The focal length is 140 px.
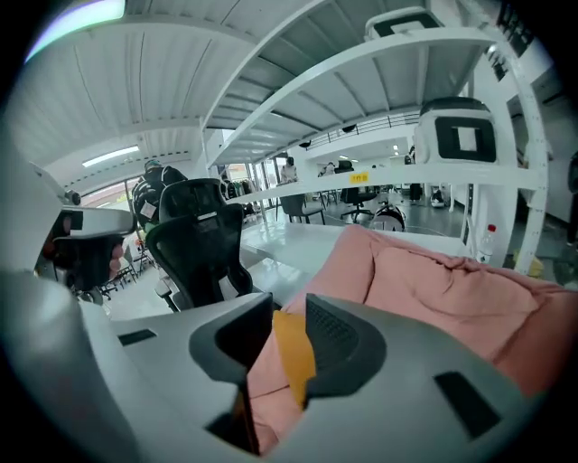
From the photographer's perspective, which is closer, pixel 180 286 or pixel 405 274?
pixel 405 274

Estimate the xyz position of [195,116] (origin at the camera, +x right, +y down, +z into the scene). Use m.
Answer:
(-1.837, -2.200, 1.896)

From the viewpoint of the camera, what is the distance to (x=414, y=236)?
688mm

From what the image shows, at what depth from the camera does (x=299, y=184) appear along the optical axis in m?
0.536

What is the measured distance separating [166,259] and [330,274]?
25.07 inches

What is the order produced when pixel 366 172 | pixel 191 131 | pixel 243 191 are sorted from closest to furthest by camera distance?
pixel 366 172 < pixel 191 131 < pixel 243 191

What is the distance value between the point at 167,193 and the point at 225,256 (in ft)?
1.443

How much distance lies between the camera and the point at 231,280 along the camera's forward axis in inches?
28.02

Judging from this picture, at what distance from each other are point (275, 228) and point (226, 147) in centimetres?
88.6

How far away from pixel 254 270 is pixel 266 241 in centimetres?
68.4

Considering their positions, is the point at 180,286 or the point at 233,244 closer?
the point at 180,286

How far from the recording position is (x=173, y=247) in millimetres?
469

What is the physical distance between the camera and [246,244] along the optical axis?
109.5 cm

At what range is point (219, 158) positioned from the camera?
1.050m

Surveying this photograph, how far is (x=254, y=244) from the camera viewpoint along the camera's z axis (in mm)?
1060

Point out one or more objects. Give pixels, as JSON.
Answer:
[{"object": "pink sofa", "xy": [434, 280]}, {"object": "cushion", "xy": [293, 357]}]

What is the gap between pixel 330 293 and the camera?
1.112 feet

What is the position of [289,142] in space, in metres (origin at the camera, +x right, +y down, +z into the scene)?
(0.004, -0.788, 1.131)
